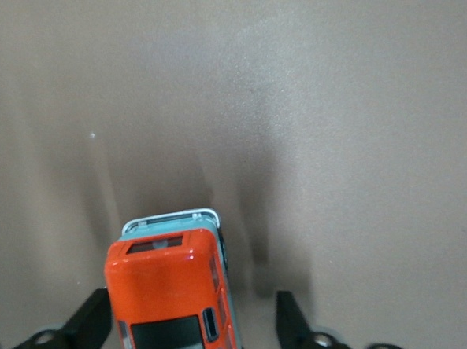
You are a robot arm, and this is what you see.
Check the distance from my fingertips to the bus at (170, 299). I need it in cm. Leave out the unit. 5.2
